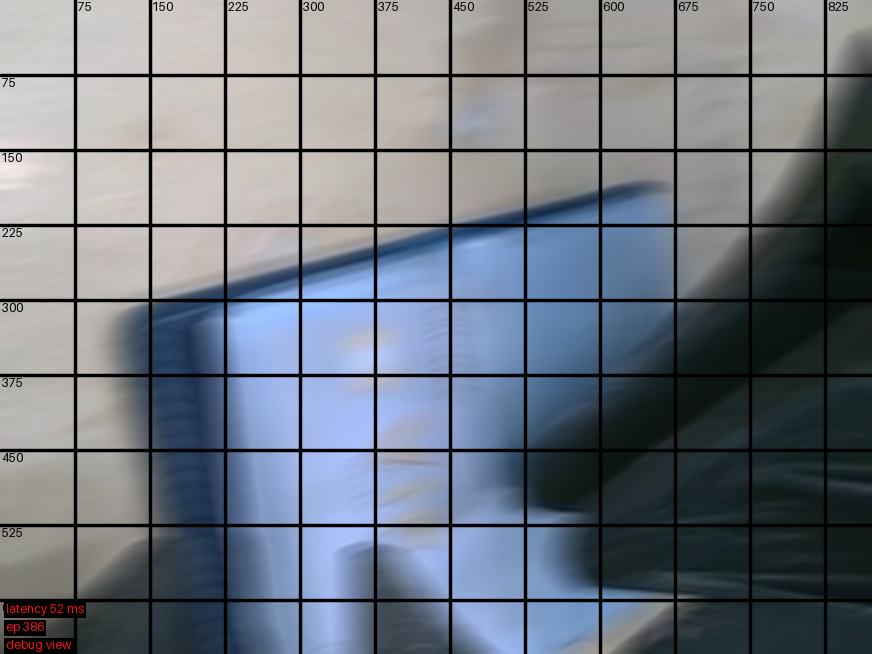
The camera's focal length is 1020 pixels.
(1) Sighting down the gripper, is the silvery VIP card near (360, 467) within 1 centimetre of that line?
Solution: No
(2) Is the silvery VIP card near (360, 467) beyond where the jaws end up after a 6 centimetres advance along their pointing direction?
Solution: No
